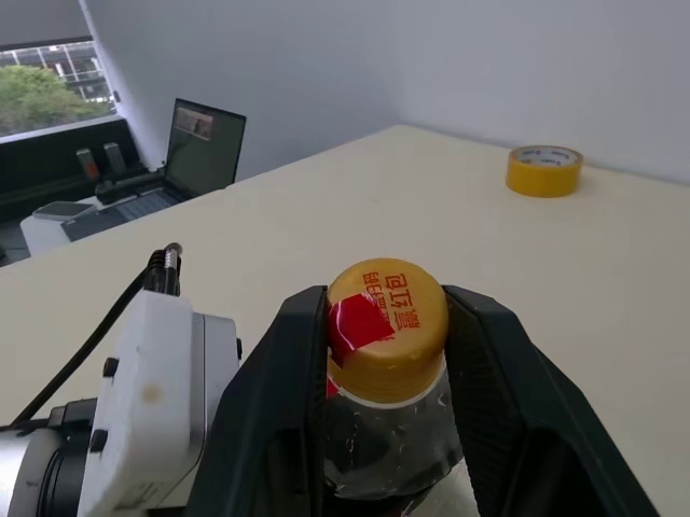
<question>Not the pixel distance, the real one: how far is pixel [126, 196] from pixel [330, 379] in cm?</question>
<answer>102.7 centimetres.</answer>
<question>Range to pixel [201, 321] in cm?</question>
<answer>12.3 centimetres.</answer>
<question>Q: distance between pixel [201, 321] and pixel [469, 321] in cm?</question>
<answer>7.8 centimetres.</answer>
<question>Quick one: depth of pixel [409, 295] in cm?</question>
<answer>9.2 centimetres.</answer>
